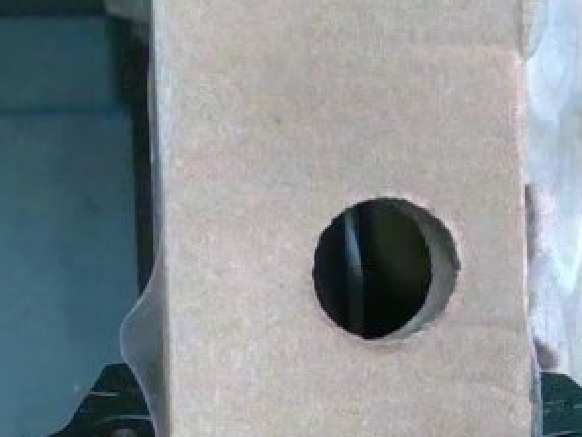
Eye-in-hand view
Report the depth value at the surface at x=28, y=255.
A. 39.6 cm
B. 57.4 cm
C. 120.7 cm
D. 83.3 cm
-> A.
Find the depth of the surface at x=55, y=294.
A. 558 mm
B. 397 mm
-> B.
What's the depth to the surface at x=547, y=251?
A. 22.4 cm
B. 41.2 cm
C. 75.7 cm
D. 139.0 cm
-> B.
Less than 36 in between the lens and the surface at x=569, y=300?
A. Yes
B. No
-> A.
